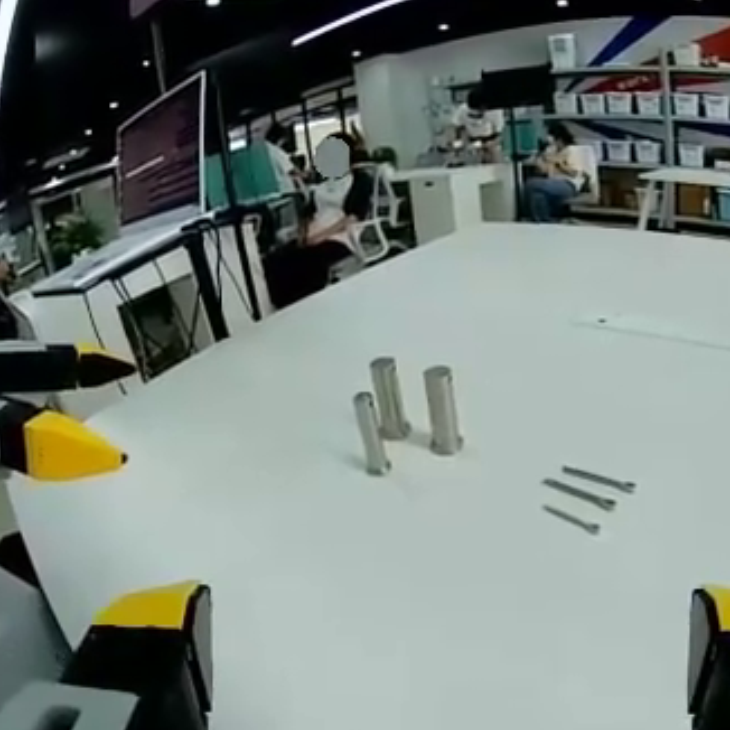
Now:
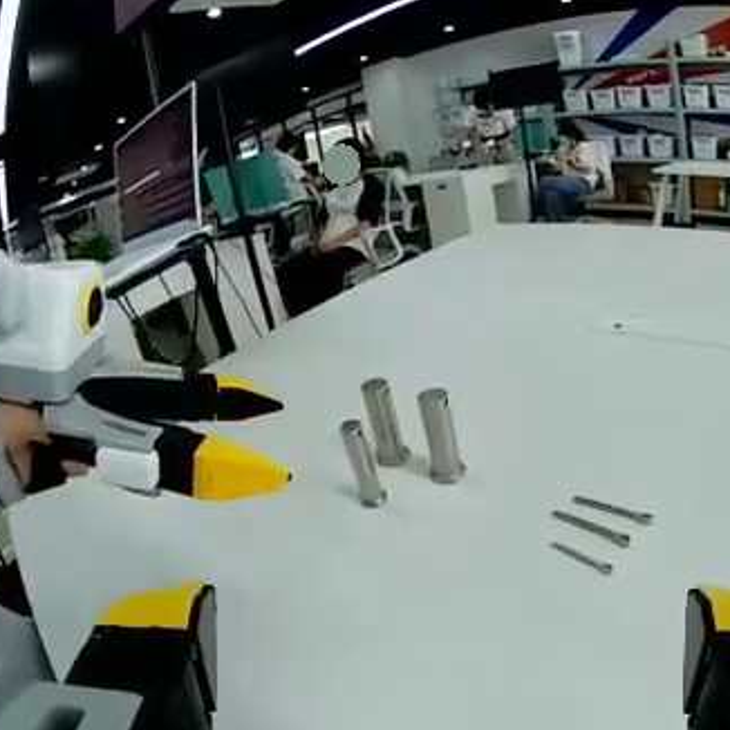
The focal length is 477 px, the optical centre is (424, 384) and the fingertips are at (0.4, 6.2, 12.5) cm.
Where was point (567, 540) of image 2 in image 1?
[557, 504]
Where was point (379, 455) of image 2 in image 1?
[383, 429]
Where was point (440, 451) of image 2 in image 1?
[441, 424]
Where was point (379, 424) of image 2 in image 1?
[384, 399]
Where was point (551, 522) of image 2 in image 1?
[543, 489]
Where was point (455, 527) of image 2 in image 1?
[454, 495]
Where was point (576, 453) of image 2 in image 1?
[564, 430]
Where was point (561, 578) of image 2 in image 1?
[553, 542]
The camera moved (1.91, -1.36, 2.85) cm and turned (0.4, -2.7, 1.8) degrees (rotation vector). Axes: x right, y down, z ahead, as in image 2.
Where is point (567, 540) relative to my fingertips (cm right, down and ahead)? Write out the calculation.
Match in image 1: (557, 504)
Lens distortion: too large to triangulate
Estimated depth ≈ 25.6 cm
Right of the camera ≈ 8.2 cm
Down from the camera ≈ 9.0 cm
From the fingertips = (right, down, depth) - fingertips = (8.2, 9.0, 25.6) - (0.4, 6.2, 12.5) = (7.8, 2.8, 13.1) cm
Between the fingers? no
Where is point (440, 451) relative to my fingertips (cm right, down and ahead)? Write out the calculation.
Match in image 1: (441, 424)
Lens distortion: small
With the camera's turn undone = (441, 424) rotated by (-0.4, 2.7, -1.8) degrees = (465, 427)
Disparity in x = 465 - 440 = 25 px
Pixels from centre = 465 - 424 = 41 px
Depth = (focal length · move right - pixels from centre · move ahead) / disparity = (477 · 1.91 - 41 · 2.85) / 25 = (911.07 - 116.85) / 25 = 794.22 / 25 = 31.8 cm
Right of the camera = (x - centre x) · depth / focal length = (440 - 424) · 31.8 / 477 = 1.1 cm
Down from the camera = (y - centre y) · depth / focal length = (451 - 384) · 31.8 / 477 = 4.5 cm
From the fingertips = (right, down, depth) - fingertips = (1.1, 4.5, 31.8) - (0.4, 6.2, 12.5) = (0.7, -1.7, 19.3) cm
Between the fingers? no
